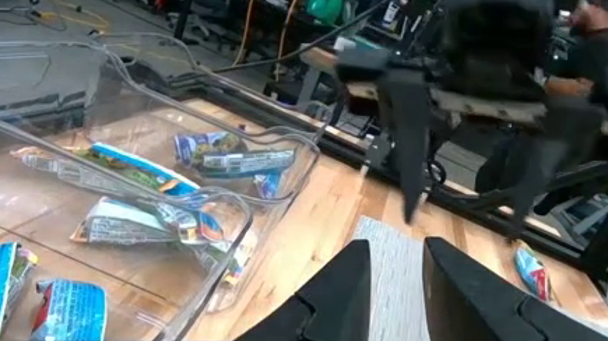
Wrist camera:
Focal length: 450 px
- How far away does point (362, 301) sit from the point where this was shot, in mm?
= 75
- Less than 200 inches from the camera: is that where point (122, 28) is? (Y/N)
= Y.
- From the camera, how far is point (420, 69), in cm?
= 26.0
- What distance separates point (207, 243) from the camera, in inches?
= 14.9
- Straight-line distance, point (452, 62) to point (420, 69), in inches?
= 0.8
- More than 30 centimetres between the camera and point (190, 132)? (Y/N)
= Y.
